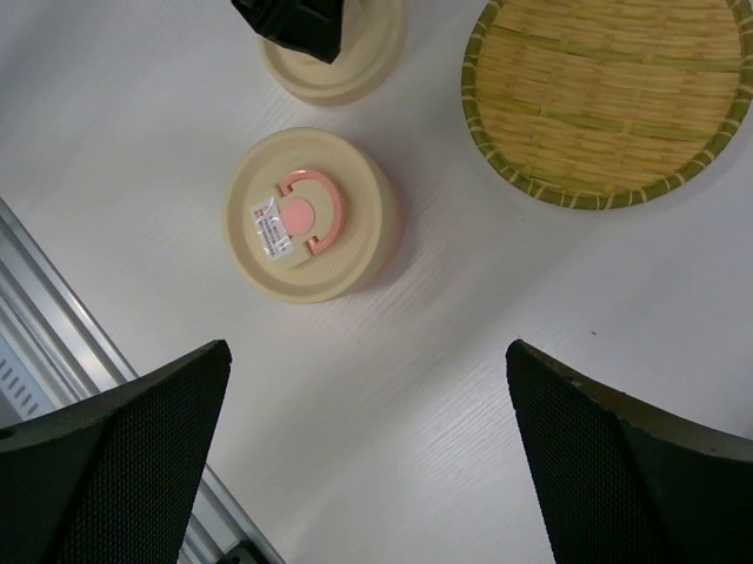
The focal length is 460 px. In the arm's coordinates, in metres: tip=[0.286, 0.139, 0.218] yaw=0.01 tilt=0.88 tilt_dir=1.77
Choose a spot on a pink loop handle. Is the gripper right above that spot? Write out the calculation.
Pink loop handle: pixel (318, 246)
Spot straight below the gripper: (427, 309)
Gap right in the picture ~ -0.064 m
Gap up in the picture ~ 0.044 m
Picture right, in the arm's axes = (cos(yaw), sin(yaw)) = (cos(0.01), sin(0.01)) = (1.000, 0.010)
Picture up, in the arm's axes = (-sin(yaw), cos(yaw)) = (-0.010, 1.000)
Move = gap right * picture right + gap up * picture up = -0.064 * (1.000, 0.010) + 0.044 * (-0.010, 1.000) = (-0.064, 0.043) m
Target = tip + move = (0.286, 0.139) + (-0.064, 0.043) = (0.222, 0.182) m
Distance to move = sqrt((-0.064)**2 + 0.043**2) = 0.077 m
Lined up (within 0.02 m)? 0.077 >= 0.02, so no
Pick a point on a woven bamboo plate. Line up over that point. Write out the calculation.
Woven bamboo plate: pixel (600, 102)
Spot straight below the gripper: (427, 309)
Gap right in the picture ~ 0.117 m
Gap up in the picture ~ 0.145 m
Picture right, in the arm's axes = (cos(yaw), sin(yaw)) = (cos(0.01), sin(0.01)) = (1.000, 0.010)
Picture up, in the arm's axes = (-sin(yaw), cos(yaw)) = (-0.010, 1.000)
Move = gap right * picture right + gap up * picture up = 0.117 * (1.000, 0.010) + 0.145 * (-0.010, 1.000) = (0.116, 0.146) m
Target = tip + move = (0.286, 0.139) + (0.116, 0.146) = (0.402, 0.285) m
Distance to move = sqrt(0.116**2 + 0.146**2) = 0.186 m
Lined up already (within 0.02 m)? 0.186 >= 0.02, so no
